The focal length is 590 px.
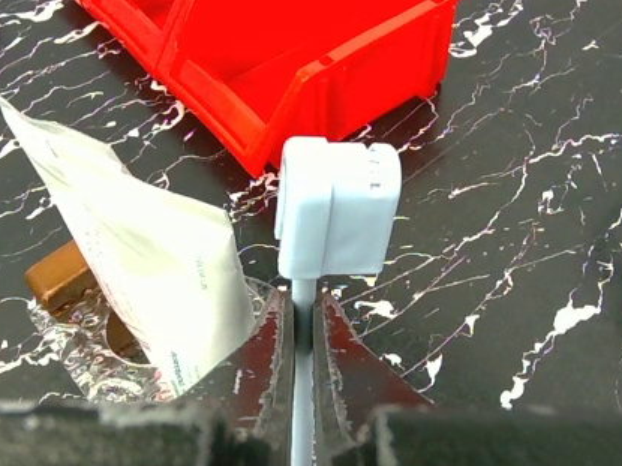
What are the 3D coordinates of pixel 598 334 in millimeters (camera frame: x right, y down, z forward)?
(149, 53, 302)

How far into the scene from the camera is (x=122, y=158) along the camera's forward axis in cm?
39.5

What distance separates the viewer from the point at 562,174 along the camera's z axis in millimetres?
369

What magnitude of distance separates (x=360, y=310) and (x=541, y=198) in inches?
5.41

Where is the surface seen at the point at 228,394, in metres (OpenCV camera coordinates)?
(-0.012, 0.023, 0.085)

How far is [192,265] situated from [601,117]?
360mm

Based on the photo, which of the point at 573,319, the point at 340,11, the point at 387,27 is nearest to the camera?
the point at 573,319

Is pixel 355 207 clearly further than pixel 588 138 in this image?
No

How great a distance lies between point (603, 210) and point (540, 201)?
37mm

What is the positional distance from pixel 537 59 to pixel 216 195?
0.263 metres

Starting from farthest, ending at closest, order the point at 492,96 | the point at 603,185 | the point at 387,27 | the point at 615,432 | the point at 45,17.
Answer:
the point at 45,17, the point at 492,96, the point at 603,185, the point at 387,27, the point at 615,432

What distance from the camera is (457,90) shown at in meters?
0.421

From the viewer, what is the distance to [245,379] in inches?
3.56

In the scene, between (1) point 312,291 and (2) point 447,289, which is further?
(2) point 447,289

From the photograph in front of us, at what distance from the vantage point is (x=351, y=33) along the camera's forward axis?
0.462m

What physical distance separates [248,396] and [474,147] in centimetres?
33.4

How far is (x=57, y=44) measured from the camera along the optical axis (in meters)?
0.479

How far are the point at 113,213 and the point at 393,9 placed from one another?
34.9cm

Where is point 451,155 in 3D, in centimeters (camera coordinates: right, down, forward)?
(9.2, -5.1, 38.4)

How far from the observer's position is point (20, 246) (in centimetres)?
35.4

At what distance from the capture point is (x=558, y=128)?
0.394 m

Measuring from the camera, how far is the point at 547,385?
0.941 feet

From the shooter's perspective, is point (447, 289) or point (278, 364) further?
point (447, 289)
